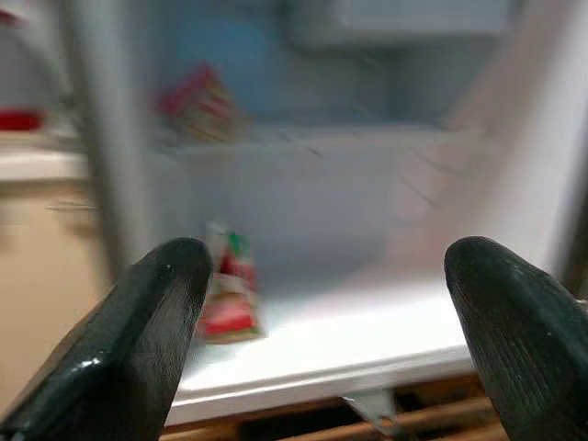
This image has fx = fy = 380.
Range to point <506, 213>, in centimetres? Leave out the unit.
Answer: 40.3
Between point <271, 335> and point <192, 398>, how far is it, in centimetres? Leave out the unit.
Answer: 9.7
Point <506, 213> from point <477, 211>, distance, in centimetres? Leave out the unit.
Answer: 4.6
i need the depth for point <326, 409>
(Unit: centimetres) Leave out the unit.
Answer: 32.7
From the camera, how far is point <192, 398>, in centimetres? Leave out the unit.
Answer: 30.1
Tell me the distance from the viewpoint to point <271, 335>. (Unit: centimetres) Leave out the unit.
Answer: 37.3
